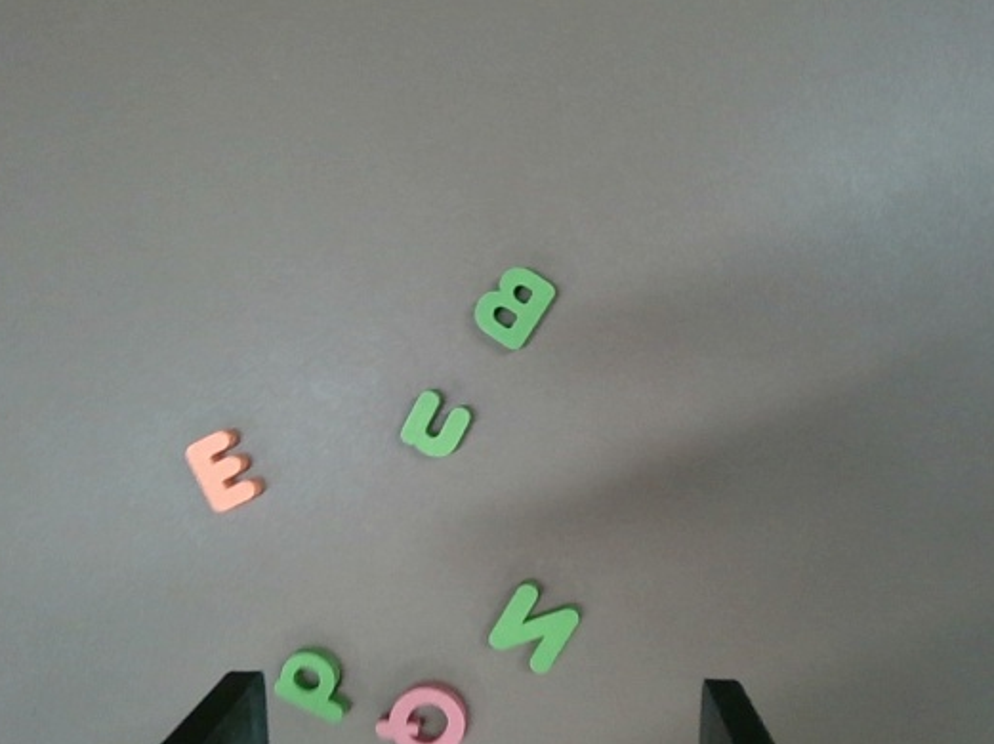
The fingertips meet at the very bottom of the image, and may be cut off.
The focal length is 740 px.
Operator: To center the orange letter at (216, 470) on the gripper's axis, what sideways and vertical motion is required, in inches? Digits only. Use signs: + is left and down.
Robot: [4.8, -1.4]
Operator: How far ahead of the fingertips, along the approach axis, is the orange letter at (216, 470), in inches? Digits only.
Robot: 5.9
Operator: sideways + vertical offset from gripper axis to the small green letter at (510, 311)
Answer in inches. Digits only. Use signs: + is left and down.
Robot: [-0.1, -4.0]
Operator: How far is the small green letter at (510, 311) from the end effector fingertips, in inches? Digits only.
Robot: 7.2
